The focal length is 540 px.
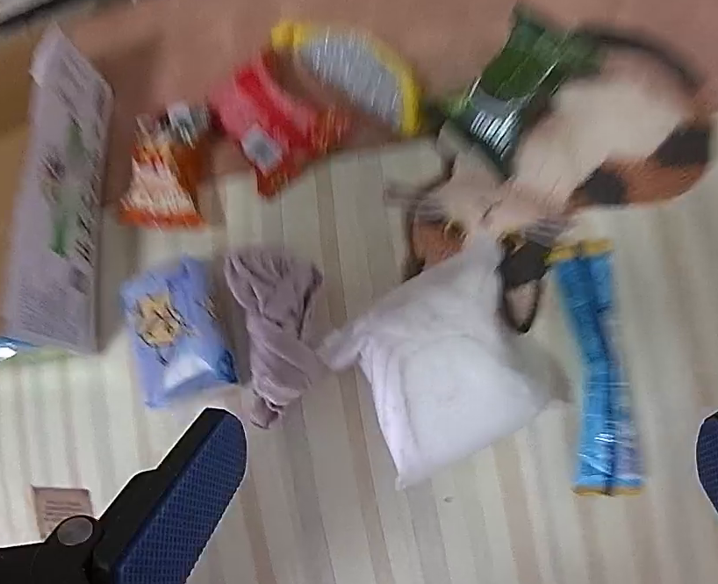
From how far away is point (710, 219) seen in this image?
39.2cm

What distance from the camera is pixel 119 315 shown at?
464 millimetres

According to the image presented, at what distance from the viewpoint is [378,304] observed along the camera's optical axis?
1.345ft

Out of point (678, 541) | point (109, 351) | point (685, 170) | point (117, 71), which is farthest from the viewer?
point (117, 71)

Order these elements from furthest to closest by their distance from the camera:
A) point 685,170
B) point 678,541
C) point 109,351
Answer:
point 109,351, point 685,170, point 678,541

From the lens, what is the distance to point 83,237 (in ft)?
1.36

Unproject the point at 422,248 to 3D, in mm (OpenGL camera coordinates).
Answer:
(51, 34, -429)

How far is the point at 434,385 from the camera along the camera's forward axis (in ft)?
1.22

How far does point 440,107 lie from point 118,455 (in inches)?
16.55

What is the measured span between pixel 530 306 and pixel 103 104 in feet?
1.38

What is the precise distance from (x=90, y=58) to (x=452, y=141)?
1.440 feet

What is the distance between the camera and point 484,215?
1.395 feet

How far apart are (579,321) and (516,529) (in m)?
0.17

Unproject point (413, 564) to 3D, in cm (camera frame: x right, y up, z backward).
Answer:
(3.4, -21.3, -38.5)

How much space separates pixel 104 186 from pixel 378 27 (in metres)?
0.31

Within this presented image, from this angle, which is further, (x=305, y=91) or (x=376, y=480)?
(x=305, y=91)

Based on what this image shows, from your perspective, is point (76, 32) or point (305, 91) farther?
point (76, 32)

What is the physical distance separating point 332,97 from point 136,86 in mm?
226

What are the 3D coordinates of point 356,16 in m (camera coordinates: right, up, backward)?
(-0.012, 0.269, -0.486)

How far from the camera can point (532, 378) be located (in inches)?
15.47

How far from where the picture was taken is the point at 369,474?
403 millimetres

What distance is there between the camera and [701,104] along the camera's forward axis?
411 mm
